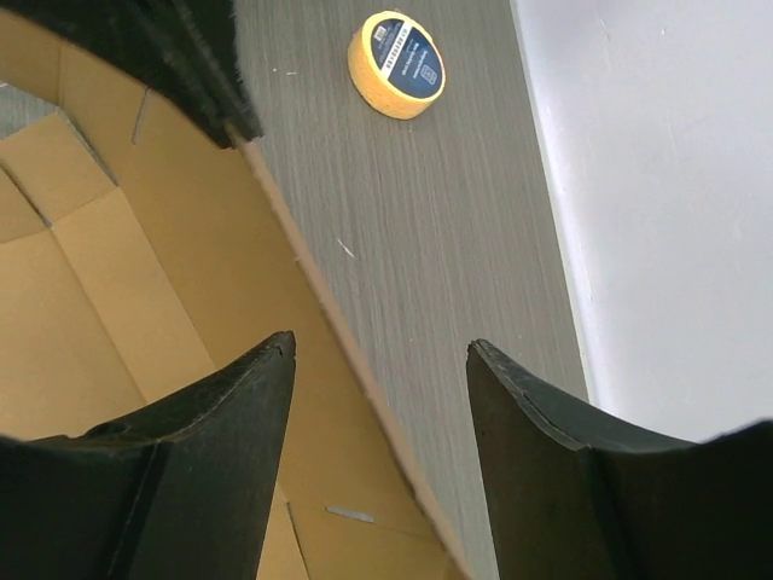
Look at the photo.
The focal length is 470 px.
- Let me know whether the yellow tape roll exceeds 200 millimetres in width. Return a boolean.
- false
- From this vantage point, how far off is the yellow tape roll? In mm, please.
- approx. 496 millimetres
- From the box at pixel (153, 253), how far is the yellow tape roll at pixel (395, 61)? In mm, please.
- approx. 314 millimetres
